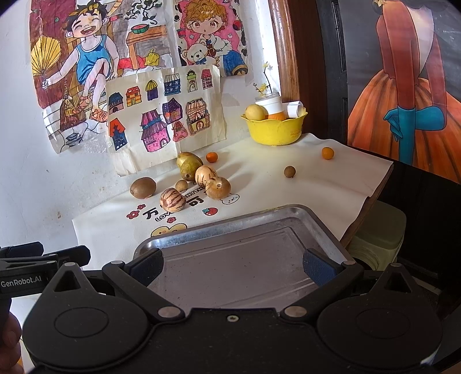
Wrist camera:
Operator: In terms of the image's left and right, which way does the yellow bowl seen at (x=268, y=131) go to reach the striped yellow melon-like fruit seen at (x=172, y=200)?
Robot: left
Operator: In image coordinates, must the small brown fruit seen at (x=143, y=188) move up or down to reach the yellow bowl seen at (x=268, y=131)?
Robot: up
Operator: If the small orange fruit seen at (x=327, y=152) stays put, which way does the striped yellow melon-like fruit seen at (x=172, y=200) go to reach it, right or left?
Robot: right
